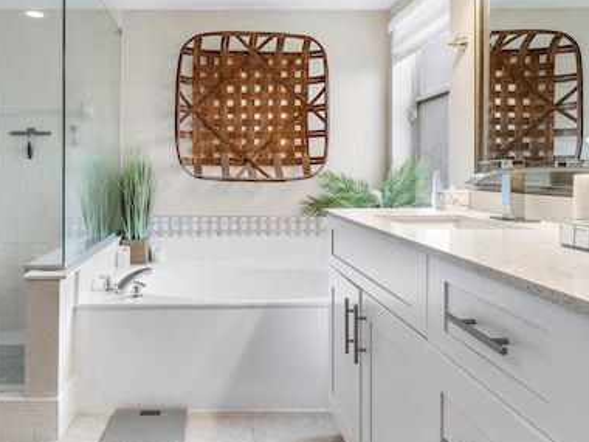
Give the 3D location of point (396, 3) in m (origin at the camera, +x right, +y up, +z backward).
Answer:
(0.62, 1.36, -3.05)

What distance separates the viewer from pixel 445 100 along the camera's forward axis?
9.47 ft

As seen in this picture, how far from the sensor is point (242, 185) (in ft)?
10.4

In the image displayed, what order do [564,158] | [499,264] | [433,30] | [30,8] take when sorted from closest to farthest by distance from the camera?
[499,264]
[564,158]
[30,8]
[433,30]

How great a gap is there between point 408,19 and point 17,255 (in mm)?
2496

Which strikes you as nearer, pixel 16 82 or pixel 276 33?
pixel 16 82

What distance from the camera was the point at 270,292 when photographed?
2999mm

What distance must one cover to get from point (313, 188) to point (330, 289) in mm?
1316

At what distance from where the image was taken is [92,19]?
2323 millimetres

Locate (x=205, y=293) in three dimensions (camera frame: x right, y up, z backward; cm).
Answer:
(-55, -44, -289)

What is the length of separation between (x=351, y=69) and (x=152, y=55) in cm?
132

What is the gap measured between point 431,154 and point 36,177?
225 cm

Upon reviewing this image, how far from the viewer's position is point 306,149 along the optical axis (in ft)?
10.4

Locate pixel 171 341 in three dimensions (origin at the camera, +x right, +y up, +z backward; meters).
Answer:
(-0.55, -0.53, -2.09)

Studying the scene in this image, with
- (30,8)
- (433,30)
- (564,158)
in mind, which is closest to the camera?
(564,158)

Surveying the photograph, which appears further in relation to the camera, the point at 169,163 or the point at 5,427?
the point at 169,163

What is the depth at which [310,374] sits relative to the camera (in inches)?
86.2

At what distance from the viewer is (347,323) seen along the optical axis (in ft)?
5.63

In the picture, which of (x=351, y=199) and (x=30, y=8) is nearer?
(x=30, y=8)

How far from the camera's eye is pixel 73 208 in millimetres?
2078

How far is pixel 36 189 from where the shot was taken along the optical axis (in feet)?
6.47

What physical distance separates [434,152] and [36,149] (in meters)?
2.24

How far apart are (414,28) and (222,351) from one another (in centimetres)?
212
